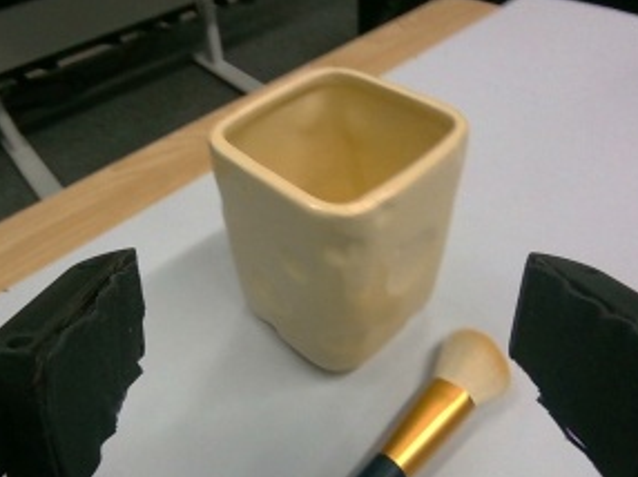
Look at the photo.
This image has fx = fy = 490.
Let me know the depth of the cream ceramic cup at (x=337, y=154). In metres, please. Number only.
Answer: 0.247
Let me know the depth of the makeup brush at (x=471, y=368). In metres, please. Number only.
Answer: 0.214
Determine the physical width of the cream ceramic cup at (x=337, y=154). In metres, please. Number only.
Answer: 0.099
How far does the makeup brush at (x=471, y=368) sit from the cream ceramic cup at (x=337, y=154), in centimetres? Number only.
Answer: 12.1
